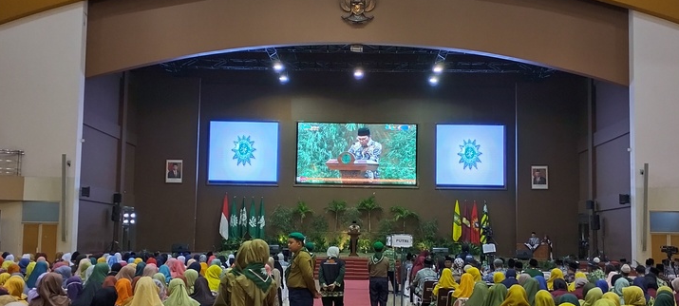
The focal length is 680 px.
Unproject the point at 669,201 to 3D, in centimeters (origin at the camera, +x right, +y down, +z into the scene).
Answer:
(823, 122, 1675)

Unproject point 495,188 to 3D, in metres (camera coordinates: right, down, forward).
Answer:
(5.63, 1.29, 24.52)

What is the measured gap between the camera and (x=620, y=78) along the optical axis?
59.6 ft

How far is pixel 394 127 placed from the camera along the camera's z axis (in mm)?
24890

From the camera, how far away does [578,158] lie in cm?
2446

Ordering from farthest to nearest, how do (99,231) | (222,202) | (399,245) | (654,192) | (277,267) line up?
(222,202)
(99,231)
(654,192)
(277,267)
(399,245)

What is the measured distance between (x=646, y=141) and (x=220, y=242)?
574 inches

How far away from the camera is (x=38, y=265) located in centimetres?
910

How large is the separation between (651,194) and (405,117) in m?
10.1

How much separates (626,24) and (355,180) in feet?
34.6

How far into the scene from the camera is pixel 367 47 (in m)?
23.2

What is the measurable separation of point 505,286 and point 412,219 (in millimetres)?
17493

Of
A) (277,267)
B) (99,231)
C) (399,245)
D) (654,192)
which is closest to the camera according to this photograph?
(399,245)

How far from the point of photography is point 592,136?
22.4m

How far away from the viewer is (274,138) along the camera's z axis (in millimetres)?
24829

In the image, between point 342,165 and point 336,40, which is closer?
point 336,40

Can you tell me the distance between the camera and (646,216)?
54.8ft

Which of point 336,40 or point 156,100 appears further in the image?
point 156,100

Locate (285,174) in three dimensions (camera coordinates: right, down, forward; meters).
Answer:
(-1.95, 0.78, 24.77)

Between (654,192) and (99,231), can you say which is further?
(99,231)

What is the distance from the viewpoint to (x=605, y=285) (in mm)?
7746

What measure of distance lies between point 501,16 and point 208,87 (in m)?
11.5

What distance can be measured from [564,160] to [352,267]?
916cm
